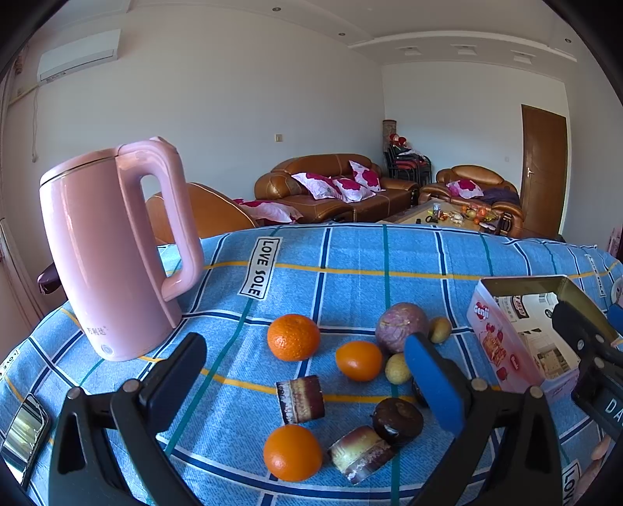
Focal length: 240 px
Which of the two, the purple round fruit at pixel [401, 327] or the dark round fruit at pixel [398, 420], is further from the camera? The purple round fruit, it's more distant.
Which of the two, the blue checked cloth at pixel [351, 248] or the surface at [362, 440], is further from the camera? The blue checked cloth at pixel [351, 248], it's more distant.
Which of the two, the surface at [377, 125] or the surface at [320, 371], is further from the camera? The surface at [377, 125], it's more distant.
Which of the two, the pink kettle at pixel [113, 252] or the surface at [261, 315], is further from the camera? The surface at [261, 315], it's more distant.
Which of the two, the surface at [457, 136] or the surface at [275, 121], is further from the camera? The surface at [457, 136], it's more distant.
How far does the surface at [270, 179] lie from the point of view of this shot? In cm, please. It's roughly 226.6 centimeters from the lens.
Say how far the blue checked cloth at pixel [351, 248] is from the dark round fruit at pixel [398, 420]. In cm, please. Roughly 22.1 centimeters in a straight line.
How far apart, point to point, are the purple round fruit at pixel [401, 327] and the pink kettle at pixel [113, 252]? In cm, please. I get 26.4 centimeters.
